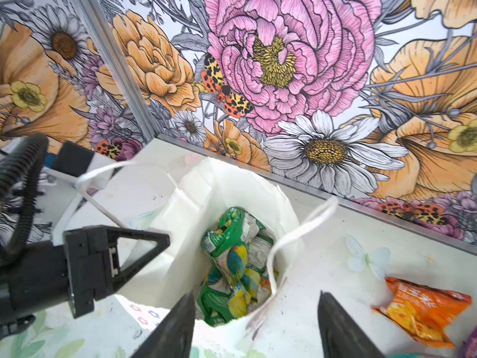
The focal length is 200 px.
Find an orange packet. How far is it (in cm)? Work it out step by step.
Position in the image: (421, 309)
Edges: (409, 335), (429, 287)
Span in pixels = sqrt((429 - 409)**2 + (335 - 287)**2) = 52 px
Actual span ~ 9.0 cm
Distance from the camera = focal length * actual span / span in pixels = 200 * 9.0 / 52 = 34.6 cm
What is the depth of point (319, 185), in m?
0.60
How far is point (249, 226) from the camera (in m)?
0.40
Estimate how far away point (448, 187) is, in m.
0.43
